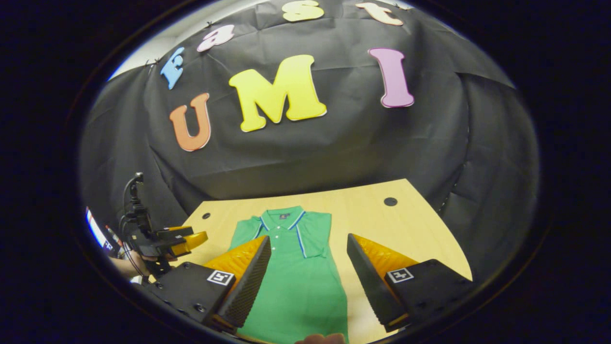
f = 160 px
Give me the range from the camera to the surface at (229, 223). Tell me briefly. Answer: The camera sees the surface at (229, 223) at a depth of 0.590 meters.
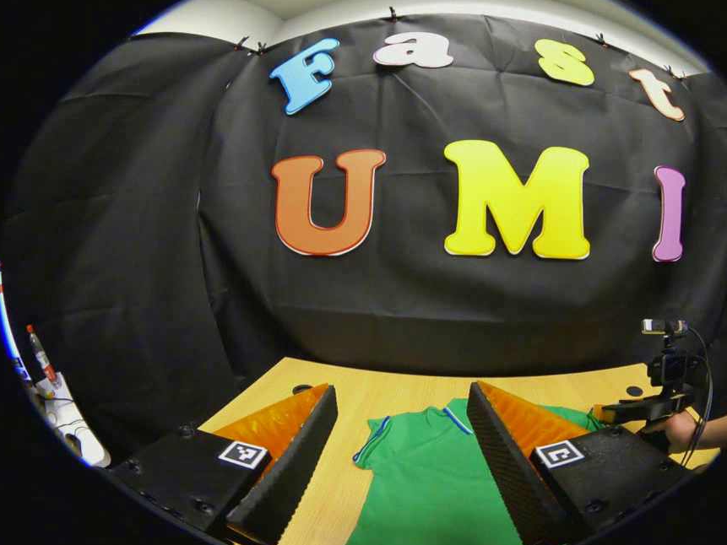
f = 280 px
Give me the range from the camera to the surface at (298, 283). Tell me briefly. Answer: The camera sees the surface at (298, 283) at a depth of 0.659 meters.
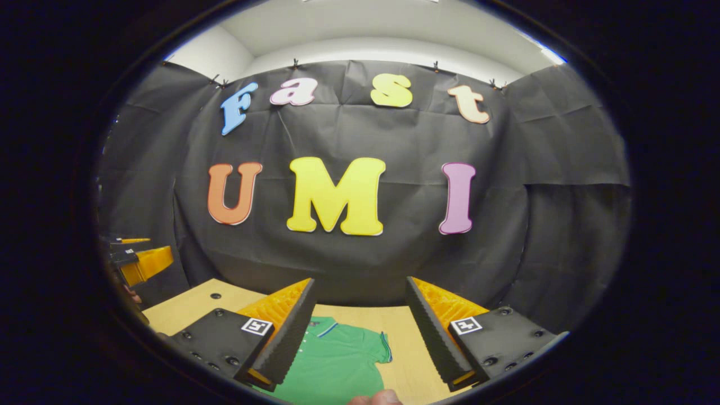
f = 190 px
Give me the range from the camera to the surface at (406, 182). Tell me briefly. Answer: The camera sees the surface at (406, 182) at a depth of 0.676 meters.
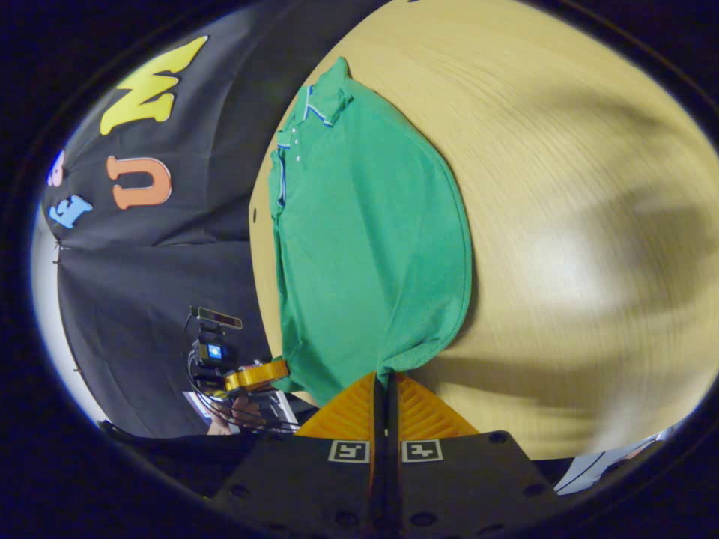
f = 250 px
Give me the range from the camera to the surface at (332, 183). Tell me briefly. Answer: The camera sees the surface at (332, 183) at a depth of 0.259 meters.
